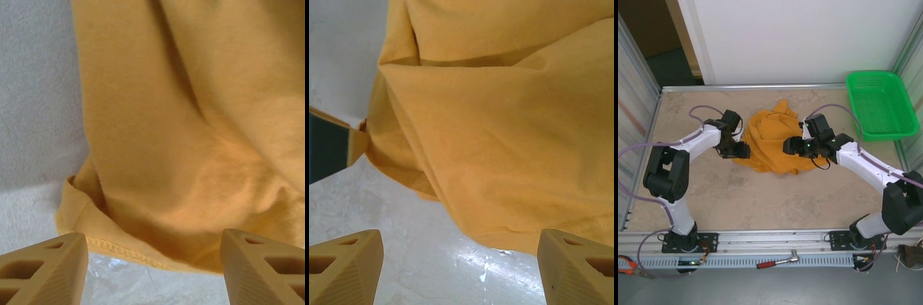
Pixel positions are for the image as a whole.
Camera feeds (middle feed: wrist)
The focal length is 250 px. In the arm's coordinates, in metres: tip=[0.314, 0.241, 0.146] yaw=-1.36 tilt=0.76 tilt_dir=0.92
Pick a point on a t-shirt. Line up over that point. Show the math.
T-shirt: pixel (524, 127)
Going straight down, the gripper lands at: (530, 210)
Offset right in the image ≈ 0.002 m
Offset up in the image ≈ 0.054 m
Image right, in the arm's axes = (cos(yaw), sin(yaw)) = (cos(-1.36), sin(-1.36)) = (0.209, -0.978)
Image up, in the arm's axes = (-sin(yaw), cos(yaw)) = (0.978, 0.209)
Move = offset right × image right + offset up × image up = 0.002 × (0.209, -0.978) + 0.054 × (0.978, 0.209) = (0.053, 0.009) m
Goal = tip + move = (0.314, 0.241) + (0.053, 0.009) = (0.367, 0.250) m
Length of the move = √(0.053² + 0.009²) = 0.054 m
Lined up before the move (within 0.02 m)? 0.054 ≥ 0.02, so no
